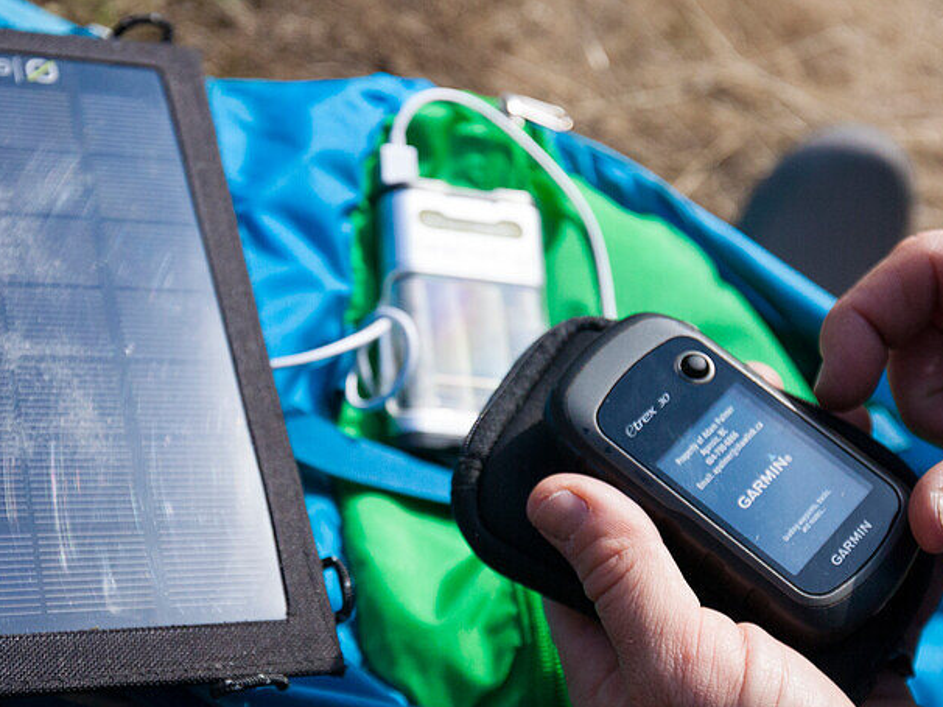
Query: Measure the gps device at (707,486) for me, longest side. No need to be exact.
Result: 0.12 metres
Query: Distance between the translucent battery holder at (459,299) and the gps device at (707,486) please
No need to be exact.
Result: 0.11 metres
